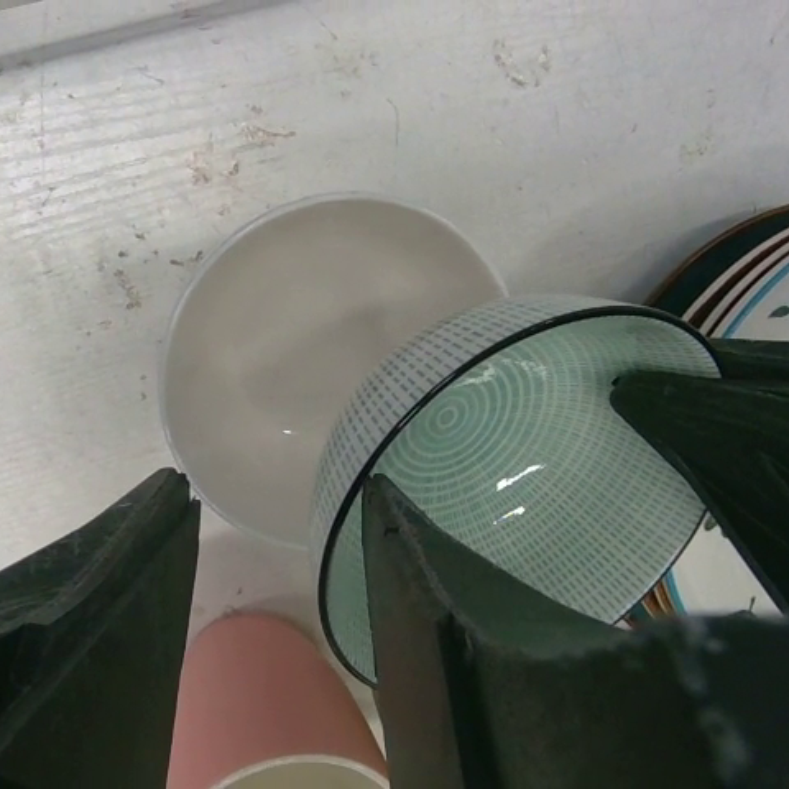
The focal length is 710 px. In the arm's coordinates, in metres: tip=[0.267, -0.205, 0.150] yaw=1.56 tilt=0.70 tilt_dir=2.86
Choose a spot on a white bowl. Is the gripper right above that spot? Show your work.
White bowl: at (347, 270)
Spot straight below the gripper: (213, 373)
Gap right in the picture ~ 0.052 m
Gap up in the picture ~ 0.041 m
Picture right, in the arm's axes = (cos(yaw), sin(yaw)) = (cos(1.56), sin(1.56)) = (0.011, 1.000)
Picture up, in the arm's axes = (-sin(yaw), cos(yaw)) = (-1.000, 0.011)
Move = gap right * picture right + gap up * picture up = 0.052 * (0.011, 1.000) + 0.041 * (-1.000, 0.011) = (-0.040, 0.052) m
New position = tip + move = (0.267, -0.205) + (-0.040, 0.052) = (0.227, -0.153) m
Length of the move = sqrt((-0.040)**2 + 0.052**2) = 0.066 m
Lined up (within 0.02 m)? 0.066 >= 0.02, so no
